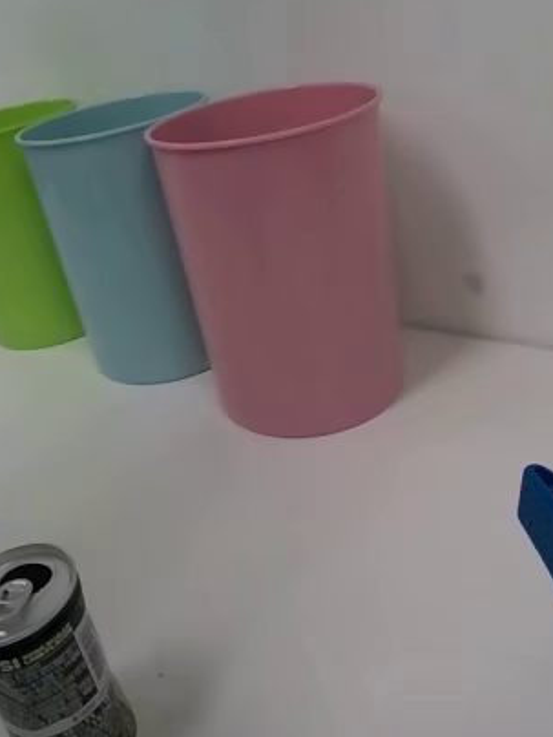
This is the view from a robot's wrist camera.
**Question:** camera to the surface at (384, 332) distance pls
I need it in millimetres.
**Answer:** 520 millimetres

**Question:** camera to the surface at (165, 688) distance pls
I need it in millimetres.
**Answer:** 372 millimetres

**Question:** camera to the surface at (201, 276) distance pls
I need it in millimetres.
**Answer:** 490 millimetres

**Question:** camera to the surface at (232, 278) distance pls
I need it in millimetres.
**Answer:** 472 millimetres

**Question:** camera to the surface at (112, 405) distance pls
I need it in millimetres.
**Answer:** 609 millimetres

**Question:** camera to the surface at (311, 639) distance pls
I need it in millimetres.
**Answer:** 382 millimetres

